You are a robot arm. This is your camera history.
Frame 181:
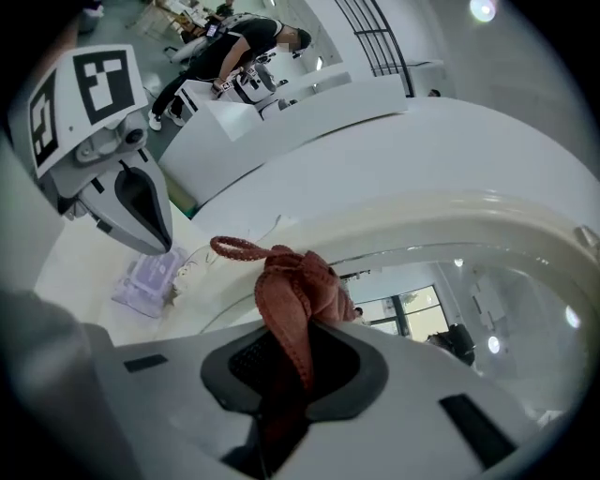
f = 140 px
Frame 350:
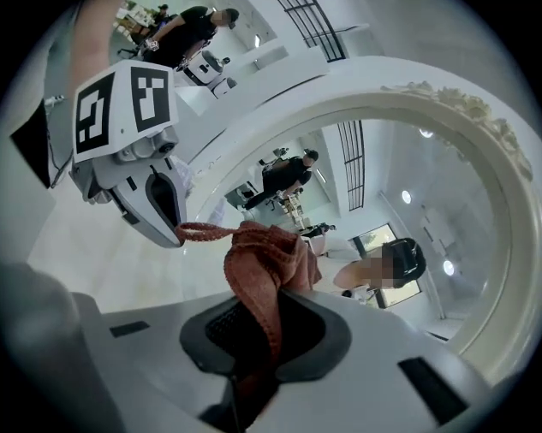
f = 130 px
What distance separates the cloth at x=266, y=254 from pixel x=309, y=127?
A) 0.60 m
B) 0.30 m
B
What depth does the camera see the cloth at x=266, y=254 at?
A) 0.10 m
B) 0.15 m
A
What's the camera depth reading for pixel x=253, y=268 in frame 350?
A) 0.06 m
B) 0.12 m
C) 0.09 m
C
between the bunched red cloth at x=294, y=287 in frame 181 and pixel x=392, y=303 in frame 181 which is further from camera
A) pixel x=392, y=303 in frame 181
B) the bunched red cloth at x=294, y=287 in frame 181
A
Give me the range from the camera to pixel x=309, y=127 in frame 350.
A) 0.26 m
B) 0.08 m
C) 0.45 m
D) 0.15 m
A
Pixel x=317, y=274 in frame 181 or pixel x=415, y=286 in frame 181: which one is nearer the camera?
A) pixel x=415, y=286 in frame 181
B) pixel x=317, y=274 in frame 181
B
